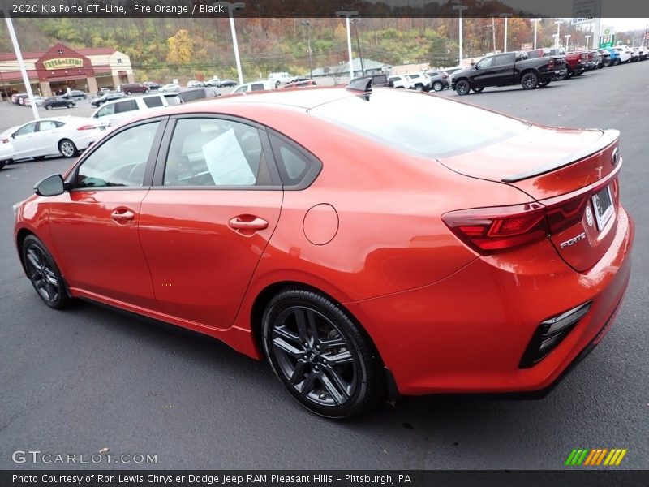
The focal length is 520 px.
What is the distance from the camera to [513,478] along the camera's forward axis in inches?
86.3

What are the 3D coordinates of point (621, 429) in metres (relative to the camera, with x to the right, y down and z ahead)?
(1.37, 0.86, 2.40)

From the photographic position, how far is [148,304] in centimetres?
337

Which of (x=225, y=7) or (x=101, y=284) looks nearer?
(x=101, y=284)

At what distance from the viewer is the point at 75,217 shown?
3.66m

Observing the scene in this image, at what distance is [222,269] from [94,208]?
1.29 m

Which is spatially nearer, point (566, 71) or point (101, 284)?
point (101, 284)

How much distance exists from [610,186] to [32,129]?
61.1 ft

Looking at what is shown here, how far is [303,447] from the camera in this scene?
2.51 metres

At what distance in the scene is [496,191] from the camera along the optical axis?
80.6 inches

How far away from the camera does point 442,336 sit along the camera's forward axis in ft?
6.91

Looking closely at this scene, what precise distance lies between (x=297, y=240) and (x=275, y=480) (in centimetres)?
108

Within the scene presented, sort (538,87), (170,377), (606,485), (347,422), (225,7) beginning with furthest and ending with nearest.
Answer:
(225,7) > (538,87) > (170,377) > (347,422) > (606,485)

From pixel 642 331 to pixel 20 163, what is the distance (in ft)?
64.2

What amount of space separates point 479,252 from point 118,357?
2.61 metres

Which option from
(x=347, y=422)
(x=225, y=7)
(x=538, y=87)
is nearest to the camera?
(x=347, y=422)

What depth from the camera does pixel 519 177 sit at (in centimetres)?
210

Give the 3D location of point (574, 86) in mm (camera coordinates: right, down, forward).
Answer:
(12055, -7561, 25078)

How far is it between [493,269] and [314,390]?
1215mm

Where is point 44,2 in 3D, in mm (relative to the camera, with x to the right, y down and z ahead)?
(-28230, -24226, 52438)

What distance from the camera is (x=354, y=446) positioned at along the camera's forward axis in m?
2.48

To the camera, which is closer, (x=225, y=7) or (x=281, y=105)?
(x=281, y=105)

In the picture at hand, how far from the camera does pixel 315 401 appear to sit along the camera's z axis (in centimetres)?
267
